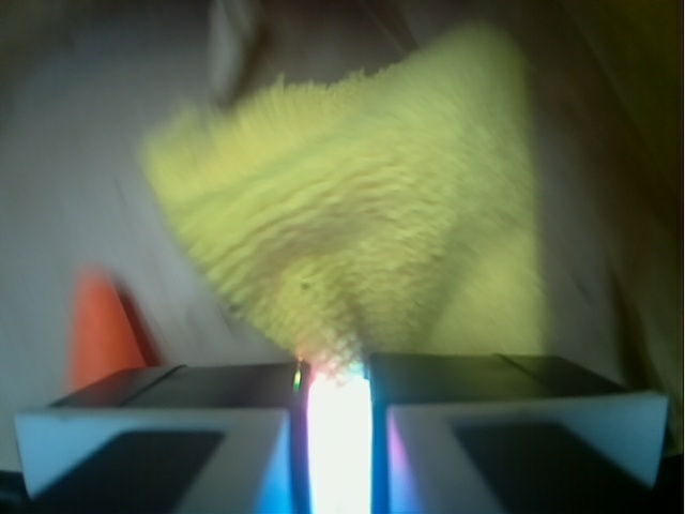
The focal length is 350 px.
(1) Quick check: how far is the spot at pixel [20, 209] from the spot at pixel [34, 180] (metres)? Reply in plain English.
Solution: 0.008 m or so.
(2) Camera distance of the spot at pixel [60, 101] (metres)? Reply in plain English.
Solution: Approximately 0.086 m.
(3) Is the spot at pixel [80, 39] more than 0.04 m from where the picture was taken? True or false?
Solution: true
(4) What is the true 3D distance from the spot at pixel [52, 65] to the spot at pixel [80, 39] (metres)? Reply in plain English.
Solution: That's roughly 0.011 m.
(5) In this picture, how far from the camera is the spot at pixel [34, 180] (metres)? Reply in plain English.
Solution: 0.083 m, roughly.
